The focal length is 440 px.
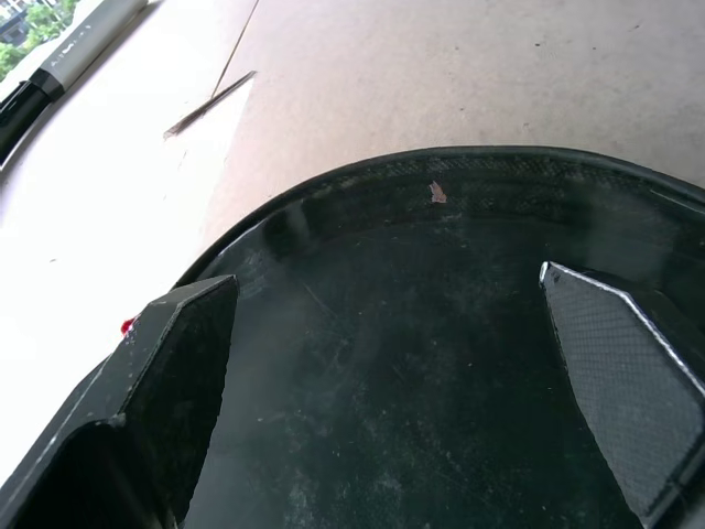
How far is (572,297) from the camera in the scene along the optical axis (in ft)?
0.277

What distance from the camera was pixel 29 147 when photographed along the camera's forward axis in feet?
1.197

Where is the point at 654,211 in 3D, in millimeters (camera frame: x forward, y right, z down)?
(92, 65, -13)

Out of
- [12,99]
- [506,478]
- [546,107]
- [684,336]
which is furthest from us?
[12,99]

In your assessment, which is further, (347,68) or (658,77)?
(347,68)

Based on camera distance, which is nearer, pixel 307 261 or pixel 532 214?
pixel 532 214

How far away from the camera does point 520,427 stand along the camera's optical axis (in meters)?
0.099

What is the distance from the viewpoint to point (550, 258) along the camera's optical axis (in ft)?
0.360

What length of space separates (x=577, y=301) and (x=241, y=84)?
8.53 inches

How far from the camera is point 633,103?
0.115 metres

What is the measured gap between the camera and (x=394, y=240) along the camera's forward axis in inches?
5.47

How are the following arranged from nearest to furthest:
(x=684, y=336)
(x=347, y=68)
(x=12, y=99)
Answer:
(x=684, y=336)
(x=347, y=68)
(x=12, y=99)

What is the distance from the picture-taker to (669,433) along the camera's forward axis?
0.059m

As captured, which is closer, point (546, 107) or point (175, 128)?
point (546, 107)

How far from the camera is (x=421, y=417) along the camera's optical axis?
110 mm

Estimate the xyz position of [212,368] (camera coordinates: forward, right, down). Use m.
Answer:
(0.081, -0.026, 0.019)

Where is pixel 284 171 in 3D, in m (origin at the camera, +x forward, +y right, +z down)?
(0.180, -0.028, -0.041)

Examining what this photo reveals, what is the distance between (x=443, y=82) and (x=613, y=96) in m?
0.058

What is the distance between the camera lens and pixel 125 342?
0.066m

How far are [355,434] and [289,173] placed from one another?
0.107 metres

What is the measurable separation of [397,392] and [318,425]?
2.5cm

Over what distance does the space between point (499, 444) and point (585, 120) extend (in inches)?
3.56
